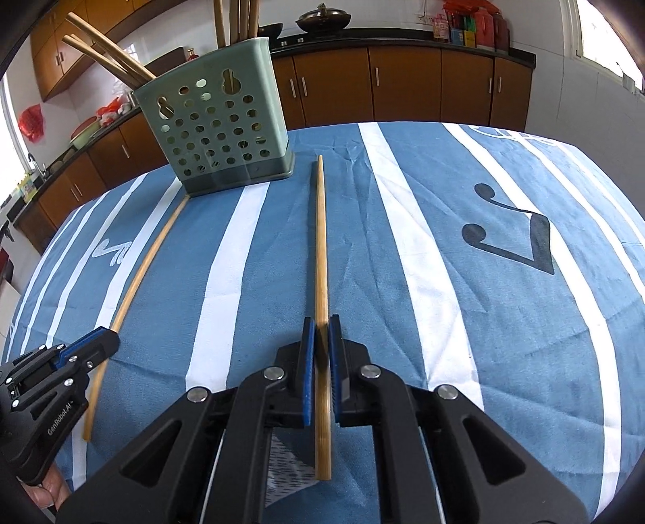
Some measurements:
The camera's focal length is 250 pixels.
Q: Is the separation between pixel (x=455, y=127) and the camera under 20 cm? Write 1 for yes and 0 for no.
A: 0
Q: the camera and pixel (x=225, y=414) less than 5 cm apart? Write 1 for yes and 0 for no.
A: 0
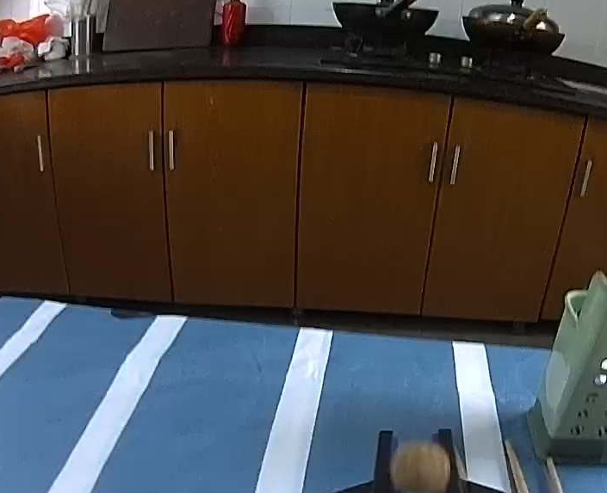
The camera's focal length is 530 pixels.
Q: Is the separation between pixel (x=291, y=228) and the camera under 96 cm? Write 1 for yes and 0 for no.
A: 0
Q: the camera and pixel (x=270, y=263) less than 70 cm apart? Write 1 for yes and 0 for no.
A: 0
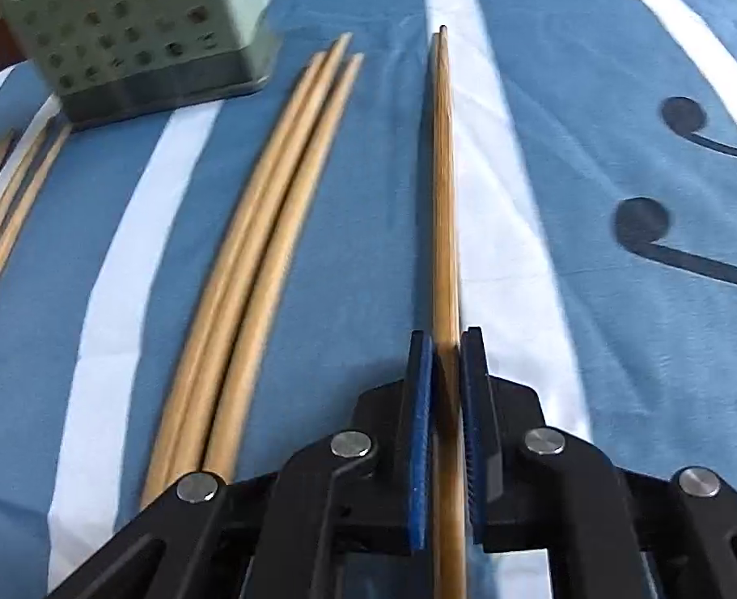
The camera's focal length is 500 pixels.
Q: Is the separation between pixel (x=164, y=286) and the camera under 40 cm? Write 1 for yes and 0 for no.
A: 1
Q: the camera and pixel (x=599, y=288) less than 30 cm apart? Write 1 for yes and 0 for no.
A: 1
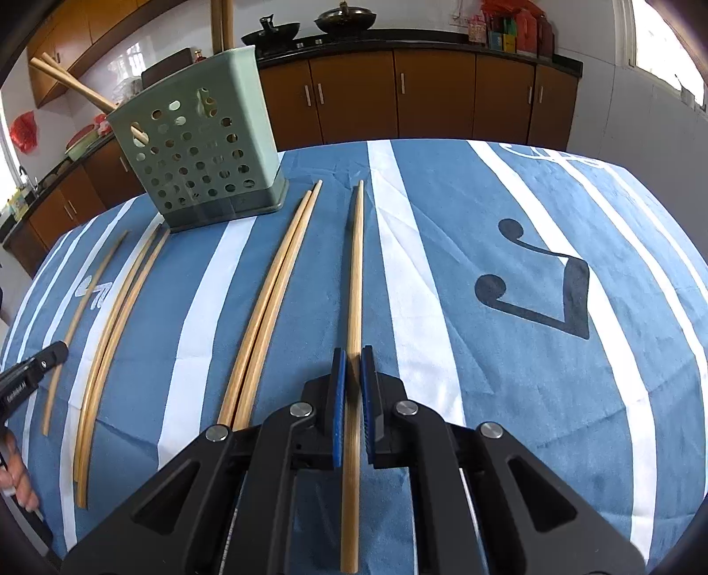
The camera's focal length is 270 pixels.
Q: Is the separation between pixel (x=305, y=451) and the camera under 4 cm? Write 1 for yes and 0 for no.
A: 0
Q: the camera and pixel (x=253, y=443) less than 11 cm apart? Write 1 for yes and 0 for no.
A: 1
